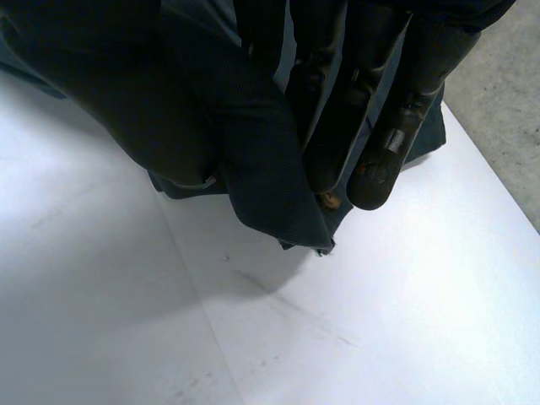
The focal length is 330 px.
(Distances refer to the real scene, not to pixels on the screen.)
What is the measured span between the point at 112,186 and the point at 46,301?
0.055 meters

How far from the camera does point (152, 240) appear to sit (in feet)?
0.488

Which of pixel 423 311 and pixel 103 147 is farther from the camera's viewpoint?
pixel 423 311

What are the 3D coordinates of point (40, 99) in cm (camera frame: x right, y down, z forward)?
(-10.4, -4.6, 15.0)

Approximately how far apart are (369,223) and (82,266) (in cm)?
19.3

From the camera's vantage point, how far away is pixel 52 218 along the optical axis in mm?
129

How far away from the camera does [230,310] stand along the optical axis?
0.153 metres

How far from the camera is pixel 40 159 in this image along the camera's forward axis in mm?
137

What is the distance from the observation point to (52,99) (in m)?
0.154

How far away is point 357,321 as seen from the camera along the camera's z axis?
0.636ft

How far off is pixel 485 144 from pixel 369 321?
1.505 ft

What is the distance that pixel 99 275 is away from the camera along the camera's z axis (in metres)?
0.129

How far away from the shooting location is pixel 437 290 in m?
0.258

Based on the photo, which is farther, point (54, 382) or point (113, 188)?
point (113, 188)

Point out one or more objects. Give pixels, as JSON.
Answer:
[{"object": "cloth", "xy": [261, 160]}]

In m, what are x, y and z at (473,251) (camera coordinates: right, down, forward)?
(0.207, 0.051, 0.331)

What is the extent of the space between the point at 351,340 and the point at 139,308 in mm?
117

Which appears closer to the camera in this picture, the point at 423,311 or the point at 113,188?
the point at 113,188
